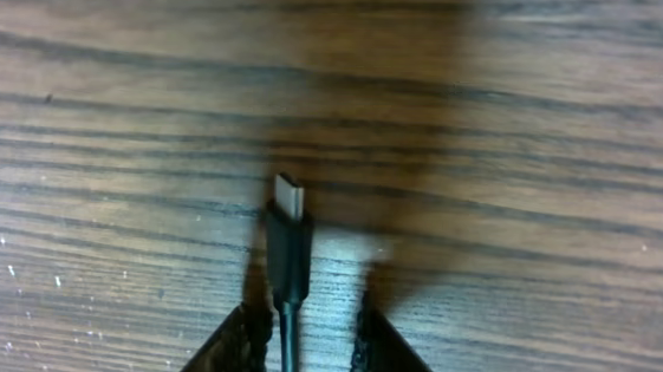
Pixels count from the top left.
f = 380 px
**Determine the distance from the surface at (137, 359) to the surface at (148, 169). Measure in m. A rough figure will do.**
0.07 m.

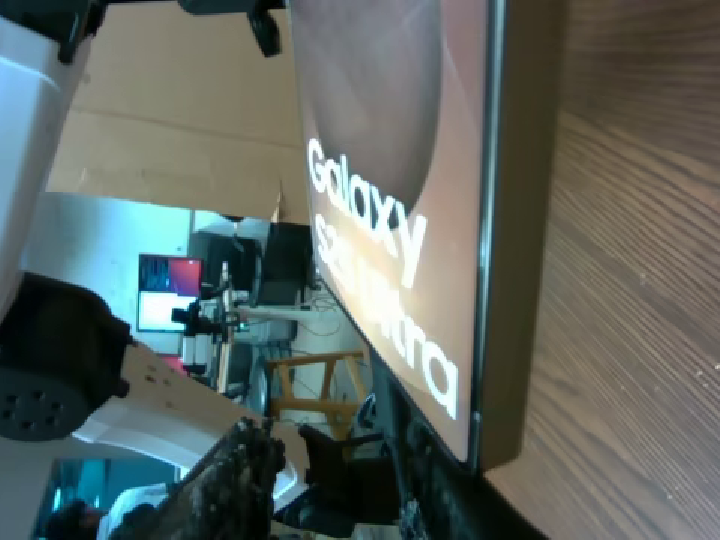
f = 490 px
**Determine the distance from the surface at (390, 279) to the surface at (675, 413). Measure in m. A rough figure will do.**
0.27 m.

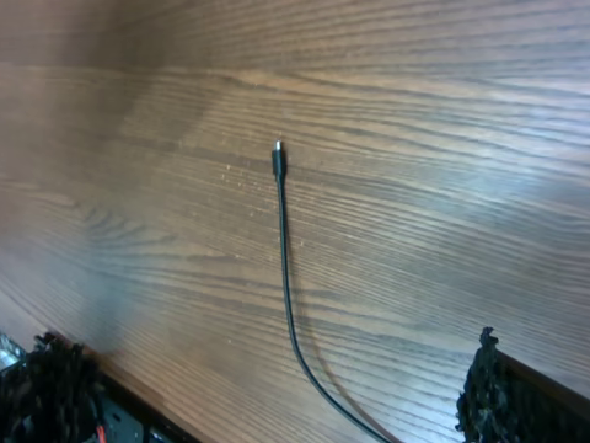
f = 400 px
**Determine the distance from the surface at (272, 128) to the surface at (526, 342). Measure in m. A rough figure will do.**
0.23 m.

